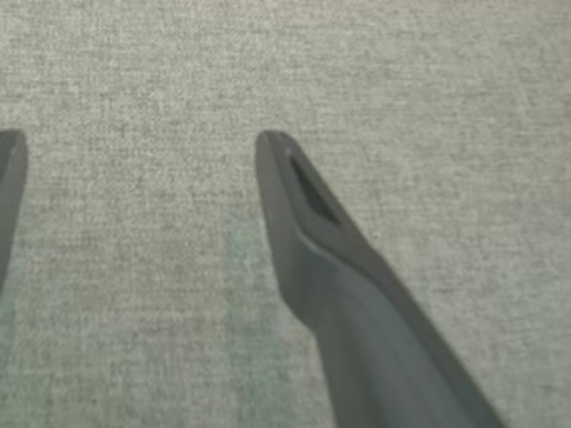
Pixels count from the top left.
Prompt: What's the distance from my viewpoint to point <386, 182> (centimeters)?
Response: 13.1

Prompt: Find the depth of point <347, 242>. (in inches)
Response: 3.4

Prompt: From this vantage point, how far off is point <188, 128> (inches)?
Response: 4.7

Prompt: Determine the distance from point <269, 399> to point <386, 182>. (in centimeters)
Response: 5.0

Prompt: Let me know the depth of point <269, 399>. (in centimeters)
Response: 11.1

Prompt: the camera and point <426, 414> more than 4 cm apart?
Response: Yes.

